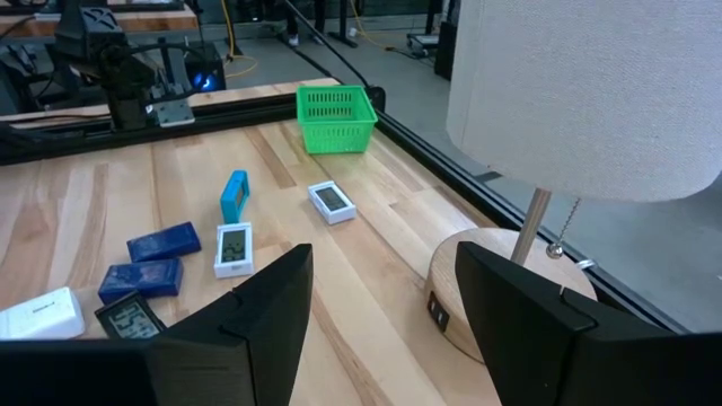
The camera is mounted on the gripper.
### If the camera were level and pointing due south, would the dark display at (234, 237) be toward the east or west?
east

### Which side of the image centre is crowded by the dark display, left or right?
left

